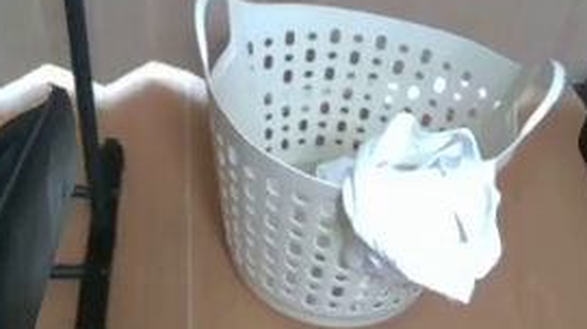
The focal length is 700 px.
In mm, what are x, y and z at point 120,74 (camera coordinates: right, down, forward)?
(-324, -168, 1319)

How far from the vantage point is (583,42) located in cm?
140.3

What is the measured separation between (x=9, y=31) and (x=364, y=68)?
0.63m

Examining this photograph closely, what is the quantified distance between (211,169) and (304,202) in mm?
447

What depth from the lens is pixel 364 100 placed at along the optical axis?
3.663 ft

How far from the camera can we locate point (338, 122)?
3.775ft

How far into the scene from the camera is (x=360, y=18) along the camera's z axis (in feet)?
3.39

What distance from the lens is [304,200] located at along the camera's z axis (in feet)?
2.60

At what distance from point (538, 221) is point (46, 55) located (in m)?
0.93

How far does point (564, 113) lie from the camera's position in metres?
1.45

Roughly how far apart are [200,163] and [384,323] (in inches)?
16.55

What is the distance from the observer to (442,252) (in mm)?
719

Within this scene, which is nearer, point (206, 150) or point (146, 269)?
point (146, 269)

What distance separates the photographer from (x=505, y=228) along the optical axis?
46.92 inches

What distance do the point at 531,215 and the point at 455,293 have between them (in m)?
0.56

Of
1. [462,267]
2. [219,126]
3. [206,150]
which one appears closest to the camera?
[462,267]

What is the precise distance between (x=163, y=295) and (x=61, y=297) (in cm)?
14.2

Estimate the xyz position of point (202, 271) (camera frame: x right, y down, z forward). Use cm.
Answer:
(-13.5, 16.0, 105.8)

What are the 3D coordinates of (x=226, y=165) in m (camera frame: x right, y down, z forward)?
(-0.084, 0.002, 0.887)

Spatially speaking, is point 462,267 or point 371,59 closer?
point 462,267

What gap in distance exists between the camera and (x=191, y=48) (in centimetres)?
129.8

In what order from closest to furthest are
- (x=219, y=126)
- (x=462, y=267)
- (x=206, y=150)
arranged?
(x=462, y=267), (x=219, y=126), (x=206, y=150)
